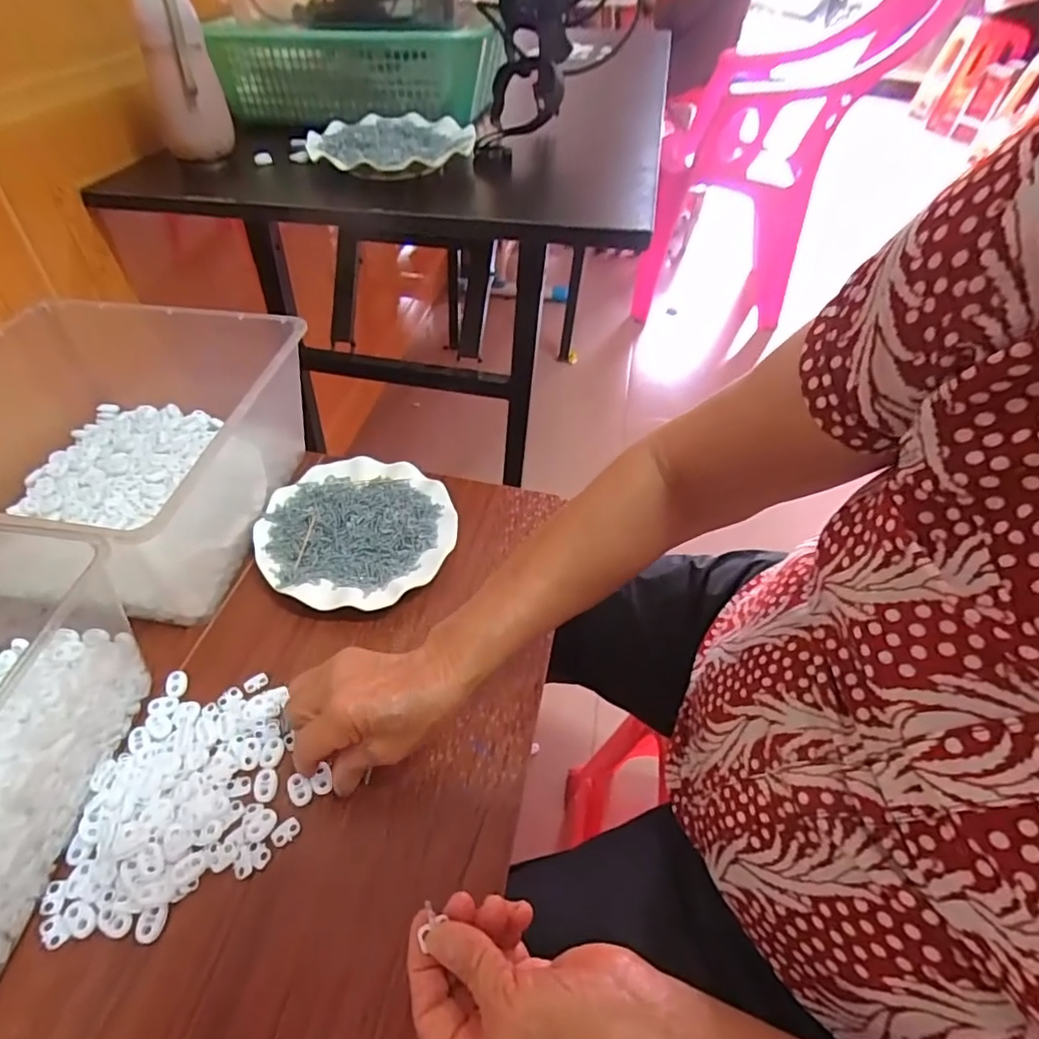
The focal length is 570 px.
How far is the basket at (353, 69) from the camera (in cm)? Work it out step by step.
Edge pixels: (208, 51), (501, 58)
Physical span ~ 36.8 cm
Span in the image = sqrt((501 - 208)**2 + (58 - 51)**2) = 293 px
Distance from the camera = focal length * physical span / span in the image = 570 * 36.8 / 293 = 71.6 cm
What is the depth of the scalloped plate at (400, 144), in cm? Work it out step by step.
Edge pixels: (304, 145), (476, 141)
Physical span ~ 18.9 cm
Span in the image = sqrt((476 - 304)**2 + (145 - 141)**2) = 172 px
Distance from the camera = focal length * physical span / span in the image = 570 * 18.9 / 172 = 62.6 cm
